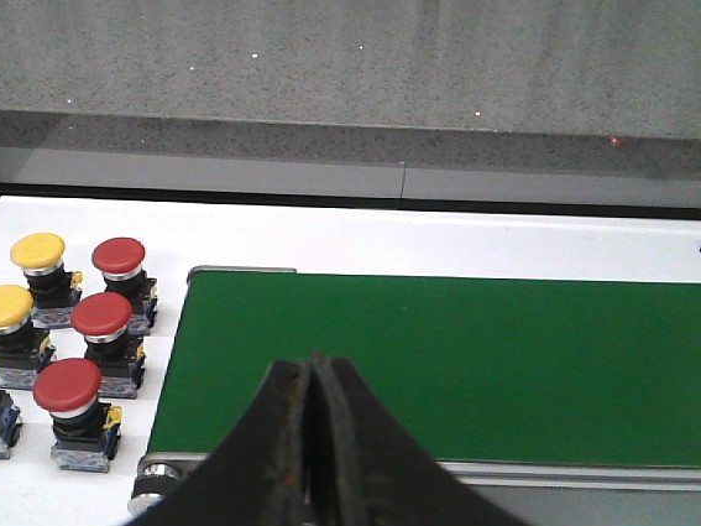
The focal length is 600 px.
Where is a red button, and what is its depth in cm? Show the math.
Position in the image: (67, 383)
Edges: (35, 384), (99, 384)
Size in the image = 99 - 35 = 64 px
True size: about 3.7 cm
Depth = focal length * true size / size in the image = 600 * 3.7 / 64 = 34.7 cm
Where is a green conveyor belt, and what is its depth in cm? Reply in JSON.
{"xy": [512, 370], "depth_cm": 37.5}
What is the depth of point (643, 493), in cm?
33.8
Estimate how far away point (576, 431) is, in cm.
34.2
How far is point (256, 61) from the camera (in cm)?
66.8
